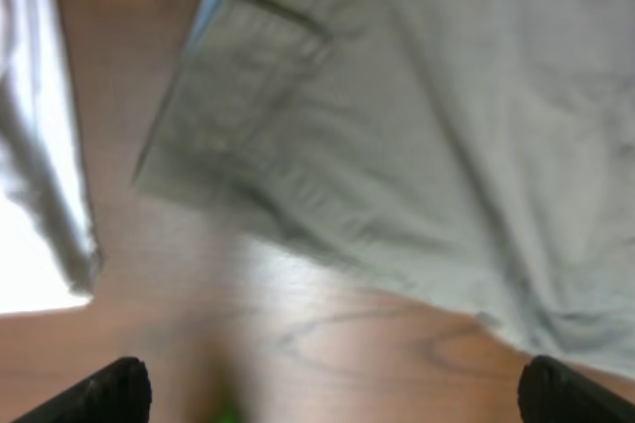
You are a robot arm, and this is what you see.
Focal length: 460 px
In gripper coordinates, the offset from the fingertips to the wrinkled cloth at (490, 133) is 0.089 m right, 0.002 m up and 0.187 m forward.
